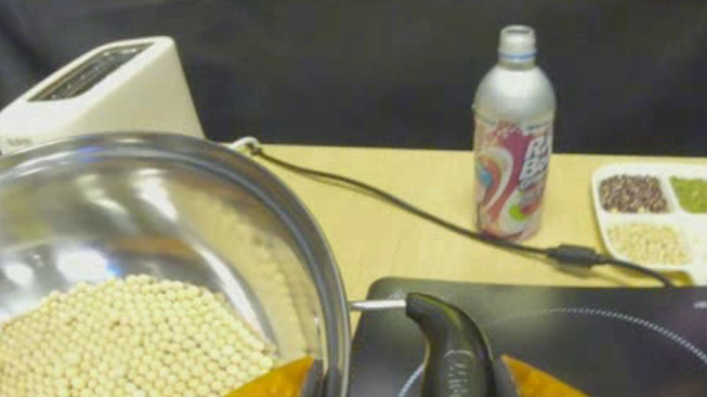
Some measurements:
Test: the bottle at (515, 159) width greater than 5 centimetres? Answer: Yep.
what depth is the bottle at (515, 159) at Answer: 408 millimetres.
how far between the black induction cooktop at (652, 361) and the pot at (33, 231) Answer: 374 millimetres.
